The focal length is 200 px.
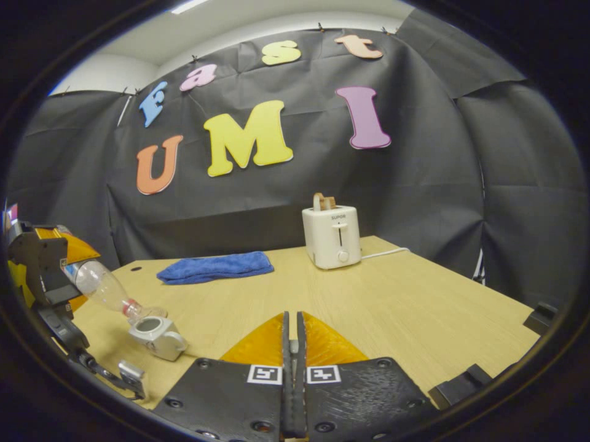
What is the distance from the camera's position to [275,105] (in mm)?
704

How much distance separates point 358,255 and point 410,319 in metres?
0.286

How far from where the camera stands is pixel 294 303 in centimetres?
35.4

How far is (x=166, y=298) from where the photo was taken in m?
0.385

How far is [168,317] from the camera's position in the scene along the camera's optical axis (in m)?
0.297

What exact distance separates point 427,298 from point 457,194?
533 mm

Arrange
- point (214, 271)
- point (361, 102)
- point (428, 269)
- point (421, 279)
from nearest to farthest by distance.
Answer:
point (421, 279) → point (428, 269) → point (214, 271) → point (361, 102)

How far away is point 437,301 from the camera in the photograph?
248mm

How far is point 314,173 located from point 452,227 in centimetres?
58.1

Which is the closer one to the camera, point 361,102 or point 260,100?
point 361,102

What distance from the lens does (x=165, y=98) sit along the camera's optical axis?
0.800 m

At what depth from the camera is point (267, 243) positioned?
0.790 meters

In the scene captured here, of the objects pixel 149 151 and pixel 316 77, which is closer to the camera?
pixel 316 77

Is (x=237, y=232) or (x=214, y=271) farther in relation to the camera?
(x=237, y=232)

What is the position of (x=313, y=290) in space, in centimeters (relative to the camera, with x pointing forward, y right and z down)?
(40.2, 4.1, 16.9)

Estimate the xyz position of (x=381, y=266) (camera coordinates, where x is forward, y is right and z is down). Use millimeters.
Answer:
(464, 226, 134)

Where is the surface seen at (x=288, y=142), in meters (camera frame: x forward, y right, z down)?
(0.715, -0.025, -0.347)

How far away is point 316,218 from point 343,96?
1.869ft

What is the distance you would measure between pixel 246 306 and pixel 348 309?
20.2cm

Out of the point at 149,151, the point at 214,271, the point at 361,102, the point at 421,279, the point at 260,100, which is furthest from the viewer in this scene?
the point at 149,151

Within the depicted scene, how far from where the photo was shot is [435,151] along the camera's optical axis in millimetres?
549

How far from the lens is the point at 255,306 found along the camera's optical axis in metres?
0.356

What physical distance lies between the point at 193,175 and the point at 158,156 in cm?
30.0
